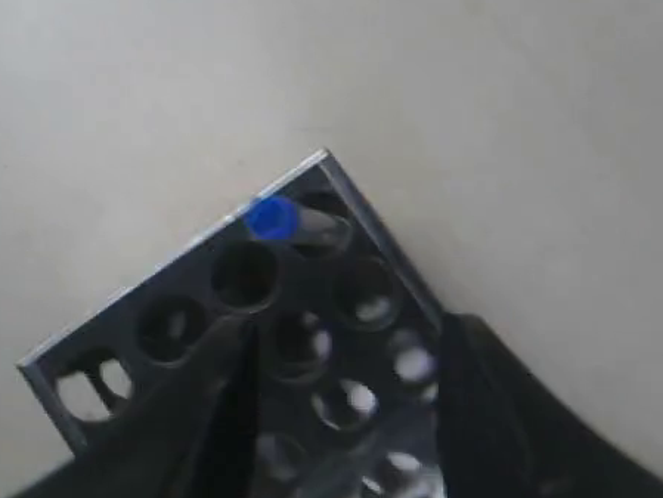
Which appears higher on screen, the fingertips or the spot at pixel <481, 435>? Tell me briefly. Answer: The fingertips are higher in the picture.
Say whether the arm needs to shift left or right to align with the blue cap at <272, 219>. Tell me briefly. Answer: Going by the photo, left.
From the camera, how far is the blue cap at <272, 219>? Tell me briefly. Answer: 0.184 meters.
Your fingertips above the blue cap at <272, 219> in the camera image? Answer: No.
